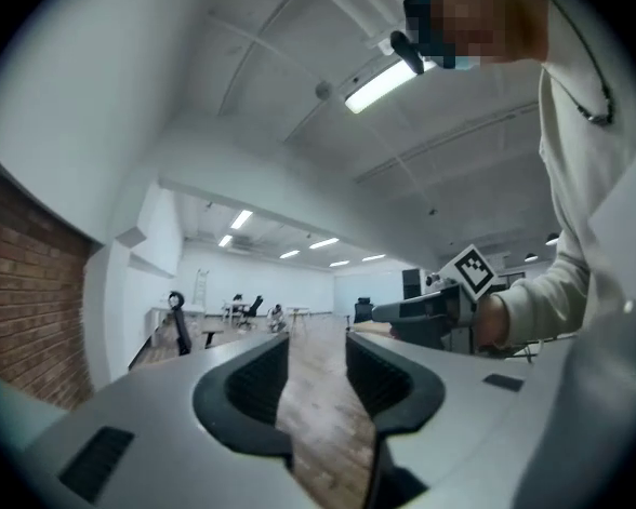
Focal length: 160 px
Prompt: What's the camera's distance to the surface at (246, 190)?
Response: approx. 168.2cm

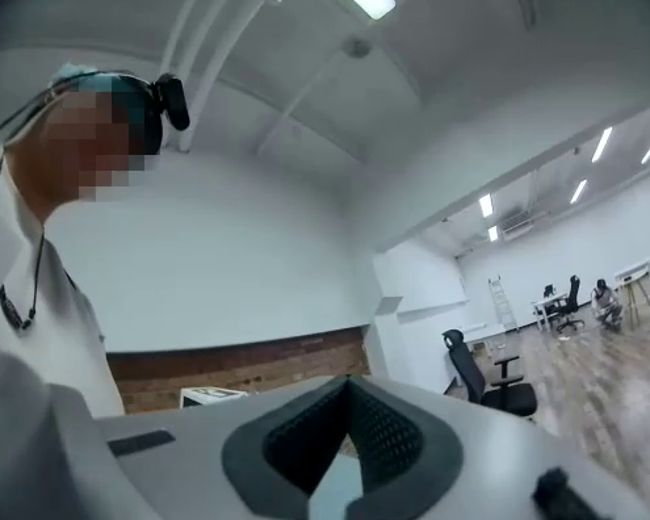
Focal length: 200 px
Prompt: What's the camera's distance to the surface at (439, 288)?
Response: approx. 374.6cm

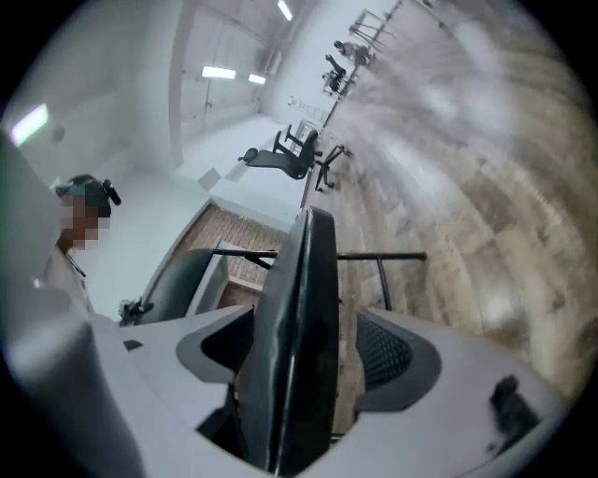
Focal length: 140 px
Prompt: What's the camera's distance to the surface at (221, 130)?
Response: approx. 310.8cm

